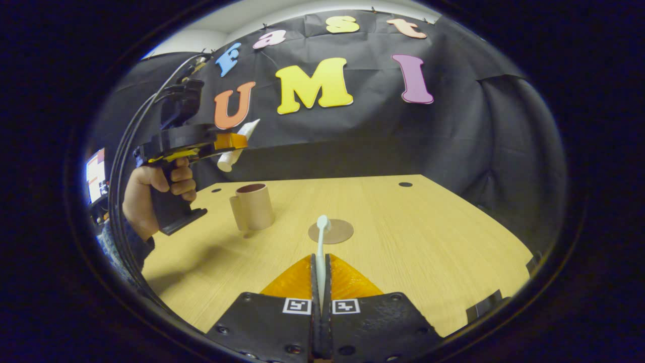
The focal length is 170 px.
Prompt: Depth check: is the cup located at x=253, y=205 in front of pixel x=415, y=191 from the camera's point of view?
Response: yes

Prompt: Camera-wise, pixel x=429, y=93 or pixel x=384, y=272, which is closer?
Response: Should be pixel x=384, y=272.

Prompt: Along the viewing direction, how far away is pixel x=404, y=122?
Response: It's about 53.6 cm away.

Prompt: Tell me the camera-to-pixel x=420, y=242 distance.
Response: Estimated at 22.4 cm.

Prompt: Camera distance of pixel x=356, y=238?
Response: Close to 27.0 cm.

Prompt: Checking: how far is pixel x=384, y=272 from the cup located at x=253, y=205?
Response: Around 27.6 cm.

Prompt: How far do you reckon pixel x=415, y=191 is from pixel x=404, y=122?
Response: Around 31.9 cm, point to point.

